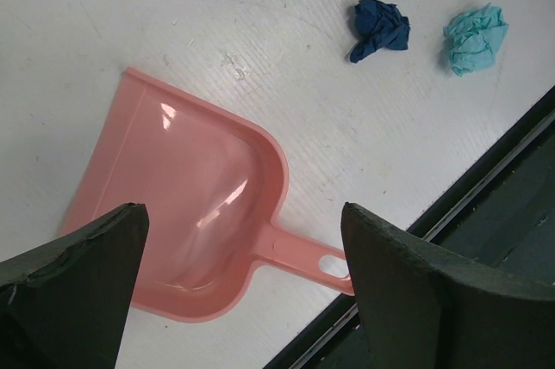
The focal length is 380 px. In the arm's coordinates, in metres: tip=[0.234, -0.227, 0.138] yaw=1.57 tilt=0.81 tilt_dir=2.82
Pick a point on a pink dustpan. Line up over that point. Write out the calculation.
Pink dustpan: at (185, 160)
Where the gripper would land: (190, 172)
Error right in the picture ≈ -0.003 m
Error up in the picture ≈ 0.009 m
Picture right, in the arm's axes = (cos(yaw), sin(yaw)) = (cos(1.57), sin(1.57)) = (0.001, 1.000)
Picture up, in the arm's axes = (-sin(yaw), cos(yaw)) = (-1.000, 0.001)
Move = error right × picture right + error up × picture up = -0.003 × (0.001, 1.000) + 0.009 × (-1.000, 0.001) = (-0.009, -0.003) m
Goal = tip + move = (0.234, -0.227) + (-0.009, -0.003) = (0.225, -0.230) m
Length of the move = √((-0.009)² + (-0.003)²) = 0.009 m
Already lined up (within 0.02 m)? 0.009 < 0.02, so yes
